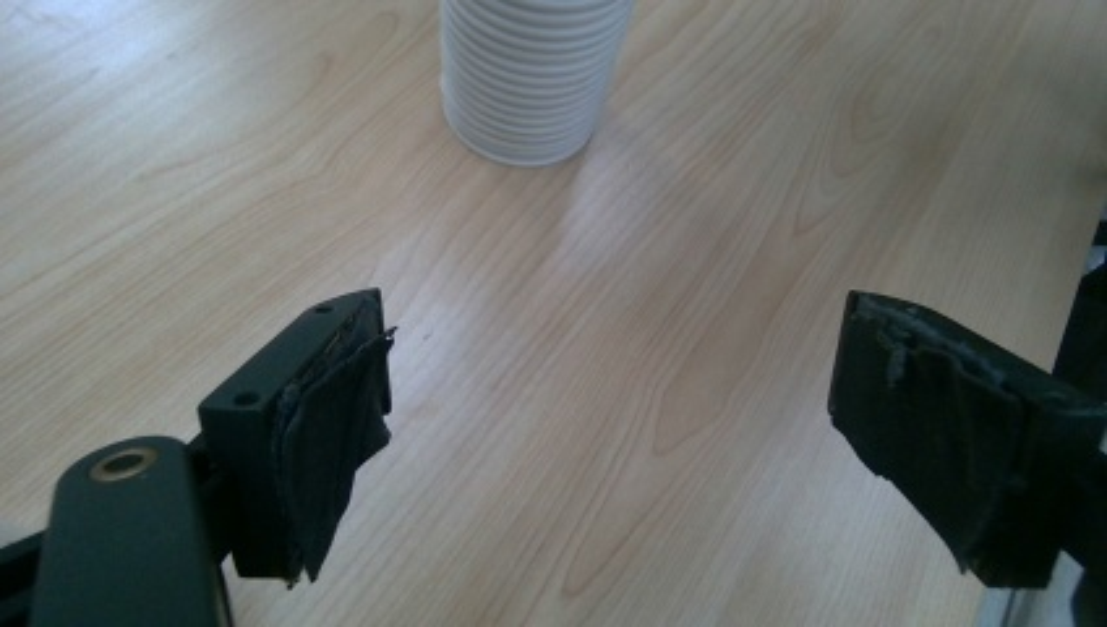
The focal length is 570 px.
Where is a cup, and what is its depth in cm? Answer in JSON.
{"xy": [528, 48], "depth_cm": 19.6}
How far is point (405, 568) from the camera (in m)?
0.182
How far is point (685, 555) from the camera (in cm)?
19.7
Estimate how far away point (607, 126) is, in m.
0.271
